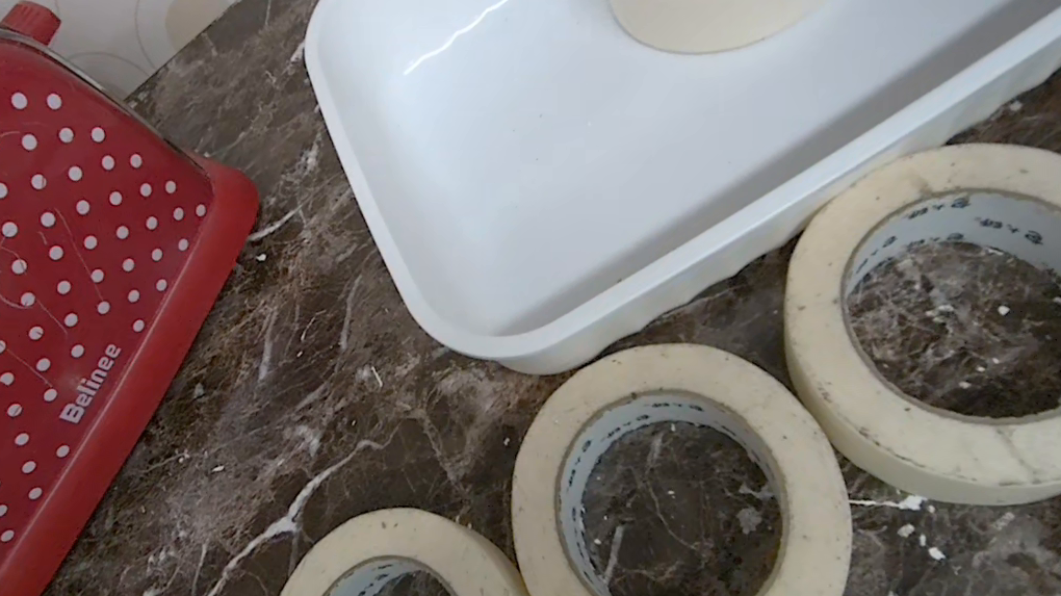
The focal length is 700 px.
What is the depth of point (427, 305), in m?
0.280
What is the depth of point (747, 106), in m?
0.333
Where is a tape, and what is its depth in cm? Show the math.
Pixel: (1017, 201)
Edge pixels: (999, 146), (999, 503)
Span in pixels = 503 - 146 = 357 px
Real span ≈ 11.7 cm
Depth = focal length × real span / span in pixels = 700 × 11.7 / 357 = 22.9 cm
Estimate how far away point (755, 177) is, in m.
0.318
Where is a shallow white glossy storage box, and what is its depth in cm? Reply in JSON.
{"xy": [573, 171], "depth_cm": 35.9}
